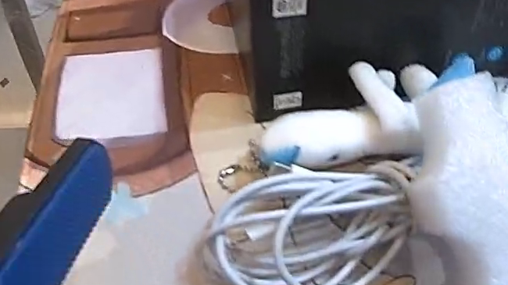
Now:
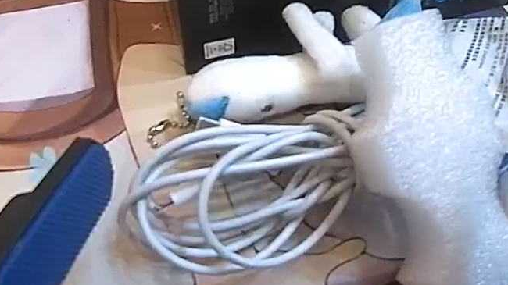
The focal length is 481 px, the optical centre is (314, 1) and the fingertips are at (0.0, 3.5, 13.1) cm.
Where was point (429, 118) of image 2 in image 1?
[479, 168]
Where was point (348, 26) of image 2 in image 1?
[406, 84]
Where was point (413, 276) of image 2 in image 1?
out of view
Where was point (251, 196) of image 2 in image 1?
[314, 236]
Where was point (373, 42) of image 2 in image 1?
[431, 100]
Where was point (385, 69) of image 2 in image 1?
[441, 124]
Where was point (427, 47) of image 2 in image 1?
[479, 105]
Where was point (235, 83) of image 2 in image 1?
[306, 134]
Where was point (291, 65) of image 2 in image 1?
[356, 120]
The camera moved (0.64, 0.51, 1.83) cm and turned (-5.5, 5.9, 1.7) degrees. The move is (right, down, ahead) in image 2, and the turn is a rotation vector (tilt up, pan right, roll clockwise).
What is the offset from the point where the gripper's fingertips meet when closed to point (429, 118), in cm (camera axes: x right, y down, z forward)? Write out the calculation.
Match in image 1: (479, 168)
Lens distortion: too large to triangulate
Depth by eye ~ 12.6 cm
Right of the camera ~ 3.1 cm
Down from the camera ~ 3.2 cm
From the fingertips = (right, down, depth) - fingertips = (3.1, 3.2, 12.6) - (0.0, 3.5, 13.1) = (3.1, -0.3, -0.5) cm
Would the fingertips close on that exact spot? maybe
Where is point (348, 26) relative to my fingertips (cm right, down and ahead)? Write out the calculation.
Match in image 1: (406, 84)
Lens distortion: small
Without the rotation = (406, 84) rotated by (5.5, -5.9, -1.7) degrees = (356, 34)
Parallax in x = 356 - 348 = 8 px, too small to triangulate
Depth by eye ~ 20.6 cm
Right of the camera = (x - centre x) * depth / focal length = (348 - 314) * 20.6 / 481 = 1.5 cm
Down from the camera = (y - centre y) * depth / focal length = (26 - 1) * 20.6 / 481 = 1.1 cm
From the fingertips = (right, down, depth) - fingertips = (1.5, 1.1, 20.6) - (0.0, 3.5, 13.1) = (1.5, -2.4, 7.5) cm
Would the fingertips close on that exact spot? no
